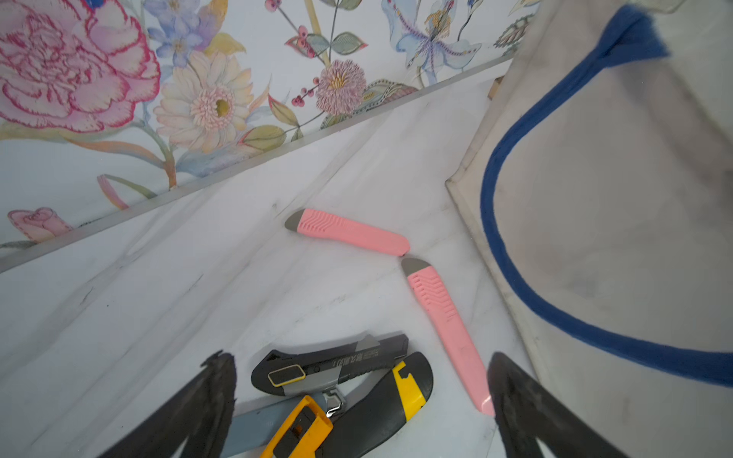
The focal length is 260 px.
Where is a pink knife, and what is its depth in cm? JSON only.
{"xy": [314, 223], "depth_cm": 32.3}
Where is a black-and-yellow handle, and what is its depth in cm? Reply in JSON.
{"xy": [380, 414], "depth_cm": 23.7}
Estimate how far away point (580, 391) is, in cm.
22.3
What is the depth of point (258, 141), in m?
0.406
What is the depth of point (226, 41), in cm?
29.8
